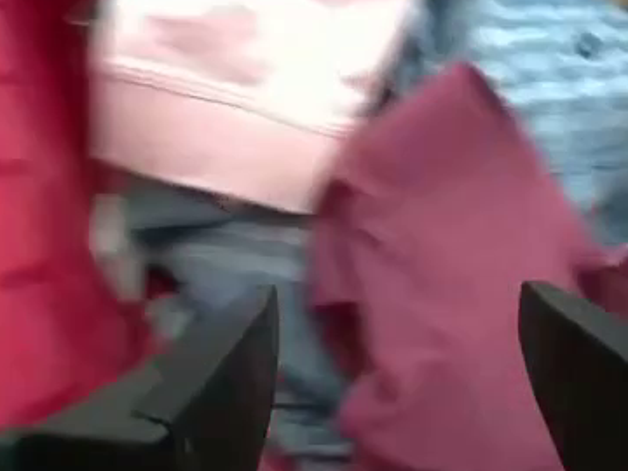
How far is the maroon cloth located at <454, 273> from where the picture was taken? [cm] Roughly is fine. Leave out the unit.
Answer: 21
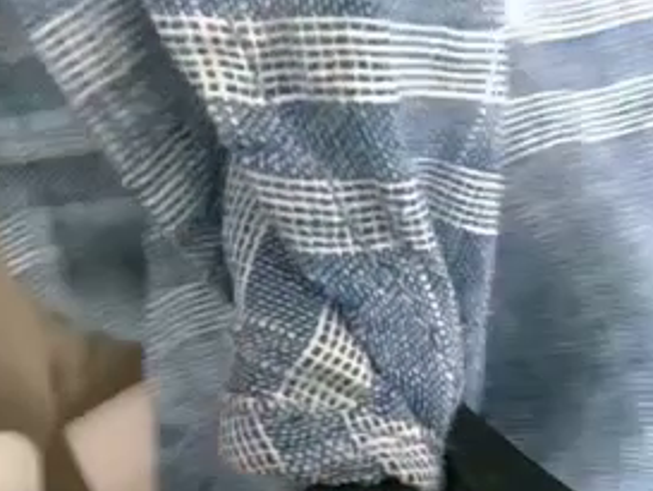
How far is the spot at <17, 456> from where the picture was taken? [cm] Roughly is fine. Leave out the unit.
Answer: 14
